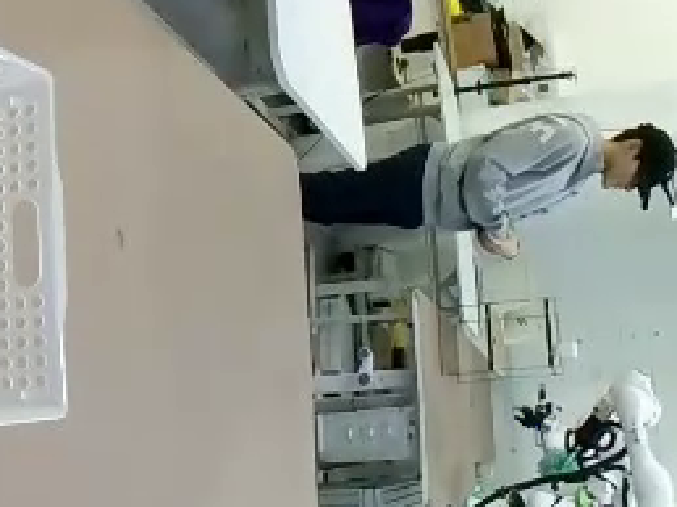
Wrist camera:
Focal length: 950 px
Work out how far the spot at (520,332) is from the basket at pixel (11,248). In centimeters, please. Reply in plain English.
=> As the crow flies, the spot at (520,332) to the basket at pixel (11,248) is 406.4 centimeters.
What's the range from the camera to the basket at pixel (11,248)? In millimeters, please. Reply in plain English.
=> Looking through the camera, the basket at pixel (11,248) is about 547 millimeters away.
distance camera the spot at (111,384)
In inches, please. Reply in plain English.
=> Relative to the camera, the spot at (111,384) sits at a depth of 29.7 inches.
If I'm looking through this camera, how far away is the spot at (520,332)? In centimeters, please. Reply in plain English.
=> Seen from the camera, the spot at (520,332) lies at a depth of 445.1 centimeters.
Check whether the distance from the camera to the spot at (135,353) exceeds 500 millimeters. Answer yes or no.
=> yes
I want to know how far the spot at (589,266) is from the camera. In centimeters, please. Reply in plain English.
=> The depth of the spot at (589,266) is 469.6 centimeters.
